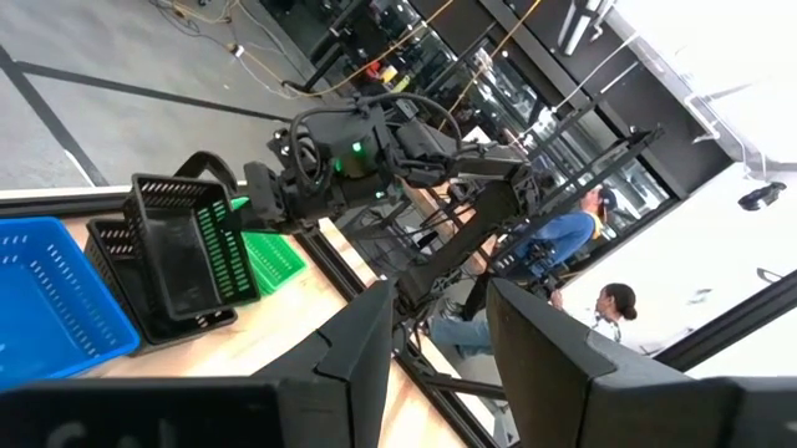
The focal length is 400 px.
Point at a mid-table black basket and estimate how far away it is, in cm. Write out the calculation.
Pixel: (192, 255)
Endpoints: (167, 176), (209, 311)
Span in pixels = sqrt((209 - 167)^2 + (311 - 176)^2) = 141 px
Real span ≈ 16.5 cm
Depth = focal length * real span / span in pixels = 400 * 16.5 / 141 = 46.8 cm
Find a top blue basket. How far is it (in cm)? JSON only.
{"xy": [67, 330], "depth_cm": 36.8}
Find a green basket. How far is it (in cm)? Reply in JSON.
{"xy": [278, 263], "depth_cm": 64.4}
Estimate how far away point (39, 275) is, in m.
0.375
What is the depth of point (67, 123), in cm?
165.4
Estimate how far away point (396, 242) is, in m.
2.872
